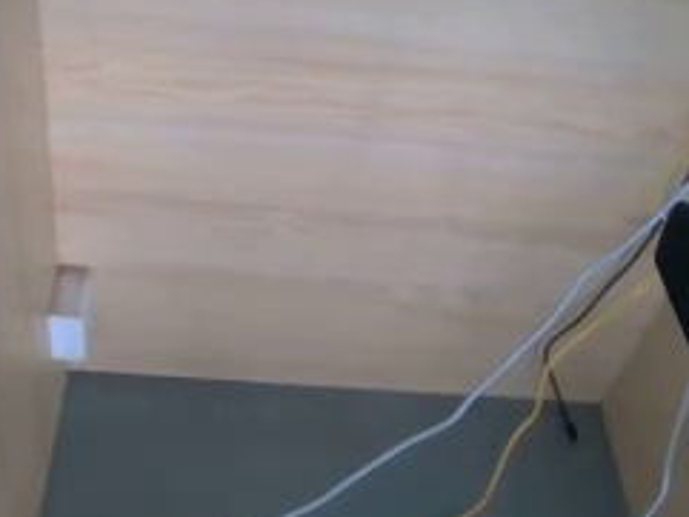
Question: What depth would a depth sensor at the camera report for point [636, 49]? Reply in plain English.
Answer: The depth is 0.921 m.

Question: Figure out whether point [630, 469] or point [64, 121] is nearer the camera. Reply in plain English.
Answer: That would be point [64, 121].

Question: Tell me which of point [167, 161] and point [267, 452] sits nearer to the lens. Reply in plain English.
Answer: Point [167, 161], I think.

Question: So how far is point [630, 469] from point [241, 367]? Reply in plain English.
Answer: Best guess: 0.483 m.

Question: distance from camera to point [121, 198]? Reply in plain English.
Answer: Looks like 0.994 m.

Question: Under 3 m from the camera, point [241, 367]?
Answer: Yes

